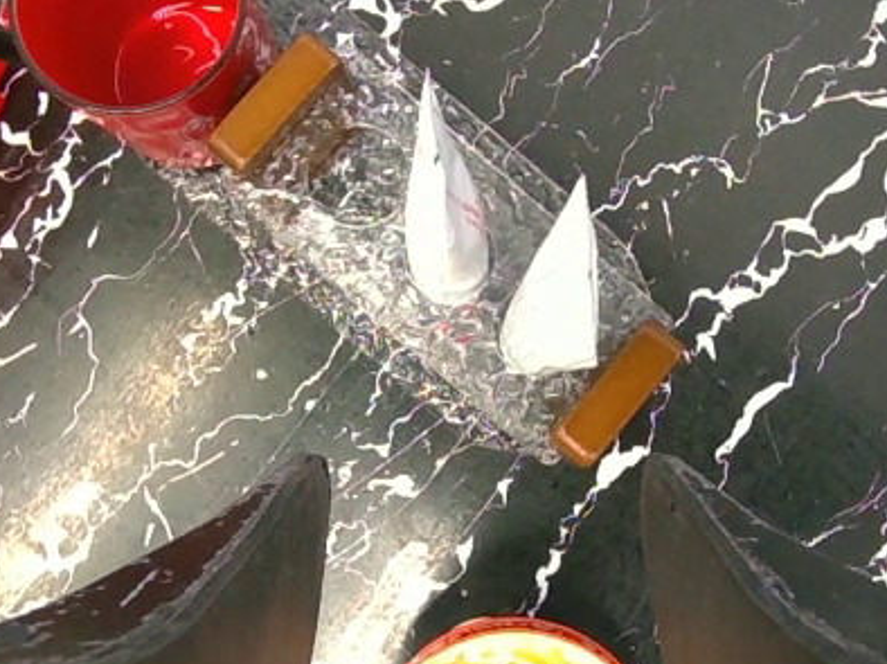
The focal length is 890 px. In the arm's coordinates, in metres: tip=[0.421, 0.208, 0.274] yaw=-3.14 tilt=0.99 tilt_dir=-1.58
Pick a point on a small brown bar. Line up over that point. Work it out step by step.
Small brown bar: at (638, 368)
Where the gripper would land: (486, 476)
Error right in the picture ≈ 0.056 m
Error up in the picture ≈ 0.040 m
Picture right, in the arm's axes = (cos(yaw), sin(yaw)) = (cos(-3.14), sin(-3.14)) = (-1.000, -0.002)
Picture up, in the arm's axes = (-sin(yaw), cos(yaw)) = (0.002, -1.000)
Move = error right * picture right + error up * picture up = 0.056 * (-1.000, -0.002) + 0.040 * (0.002, -1.000) = (-0.056, -0.040) m
Target = tip + move = (0.421, 0.208) + (-0.056, -0.040) = (0.365, 0.168) m
Length of the move = sqrt((-0.056)^2 + (-0.040)^2) = 0.069 m
Lined up already (within 0.02 m)? 0.069 >= 0.02, so no
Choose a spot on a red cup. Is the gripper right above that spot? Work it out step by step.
Red cup: at (138, 19)
Where the gripper would land: (486, 476)
Error right in the picture ≈ -0.158 m
Error up in the picture ≈ 0.206 m
Picture right, in the arm's axes = (cos(yaw), sin(yaw)) = (cos(-3.14), sin(-3.14)) = (-1.000, -0.002)
Picture up, in the arm's axes = (-sin(yaw), cos(yaw)) = (0.002, -1.000)
Move = error right * picture right + error up * picture up = -0.158 * (-1.000, -0.002) + 0.206 * (0.002, -1.000) = (0.158, -0.206) m
Target = tip + move = (0.421, 0.208) + (0.158, -0.206) = (0.579, 0.002) m
Length of the move = sqrt(0.158^2 + (-0.206)^2) = 0.260 m
Lined up (within 0.02 m)? 0.260 >= 0.02, so no
